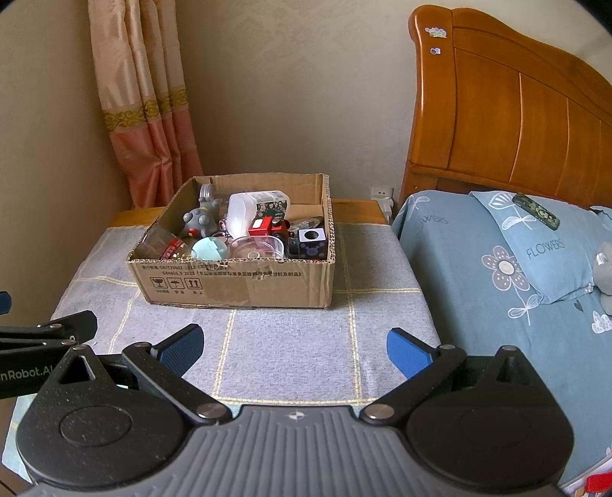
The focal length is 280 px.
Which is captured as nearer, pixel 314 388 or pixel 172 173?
pixel 314 388

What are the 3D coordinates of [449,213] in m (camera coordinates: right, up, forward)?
(0.425, 0.135, 0.699)

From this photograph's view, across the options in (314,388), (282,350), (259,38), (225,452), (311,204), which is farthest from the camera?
(259,38)

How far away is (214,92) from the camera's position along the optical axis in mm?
831

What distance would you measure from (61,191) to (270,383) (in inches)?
26.26

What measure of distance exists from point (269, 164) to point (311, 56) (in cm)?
42.8

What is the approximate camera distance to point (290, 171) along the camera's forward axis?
1.018 metres

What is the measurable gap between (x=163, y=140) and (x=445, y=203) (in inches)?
31.81

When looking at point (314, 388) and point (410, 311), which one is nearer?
point (314, 388)

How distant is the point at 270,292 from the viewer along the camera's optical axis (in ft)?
1.067

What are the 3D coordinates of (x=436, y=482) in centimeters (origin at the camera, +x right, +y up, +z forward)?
(2.4, -3.8, 3.3)

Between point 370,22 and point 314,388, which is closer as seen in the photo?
point 314,388

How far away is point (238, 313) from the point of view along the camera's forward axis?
34.4 centimetres

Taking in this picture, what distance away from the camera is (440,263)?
22.38 inches

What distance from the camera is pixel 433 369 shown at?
0.073m

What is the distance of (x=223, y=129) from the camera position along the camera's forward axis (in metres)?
0.923

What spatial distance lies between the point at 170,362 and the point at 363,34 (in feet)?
3.212

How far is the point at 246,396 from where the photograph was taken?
10.36 inches

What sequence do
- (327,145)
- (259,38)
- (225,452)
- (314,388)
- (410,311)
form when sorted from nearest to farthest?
(225,452)
(314,388)
(410,311)
(259,38)
(327,145)

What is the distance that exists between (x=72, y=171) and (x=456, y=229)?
3.283ft

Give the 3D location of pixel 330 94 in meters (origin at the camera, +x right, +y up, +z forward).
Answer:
(0.115, 0.553, 0.817)

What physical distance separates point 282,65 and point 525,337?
0.989 m

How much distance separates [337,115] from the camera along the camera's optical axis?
2.831ft
